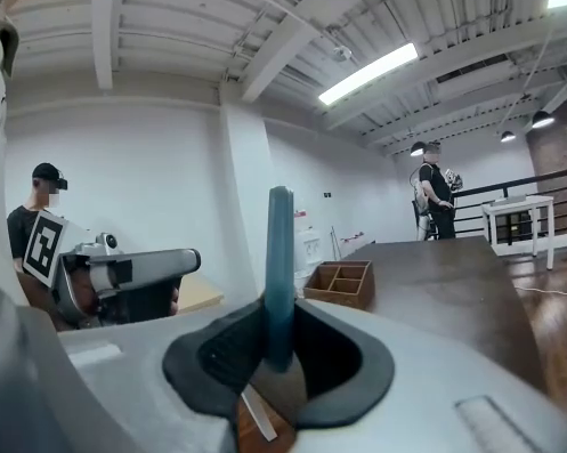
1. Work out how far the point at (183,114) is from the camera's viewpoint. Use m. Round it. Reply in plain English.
Around 1.6 meters.
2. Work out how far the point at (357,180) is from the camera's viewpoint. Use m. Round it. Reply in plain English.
Around 3.7 meters.
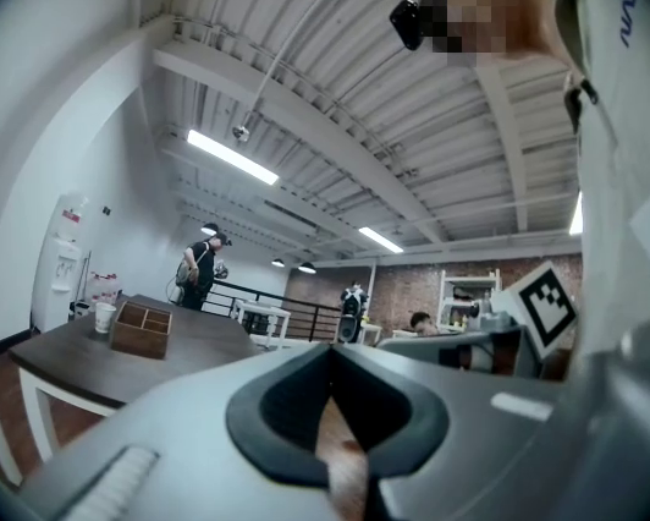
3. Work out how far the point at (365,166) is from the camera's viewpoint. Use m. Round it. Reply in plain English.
Around 2.1 meters.
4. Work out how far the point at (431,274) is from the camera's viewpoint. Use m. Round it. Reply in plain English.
Around 4.0 meters.
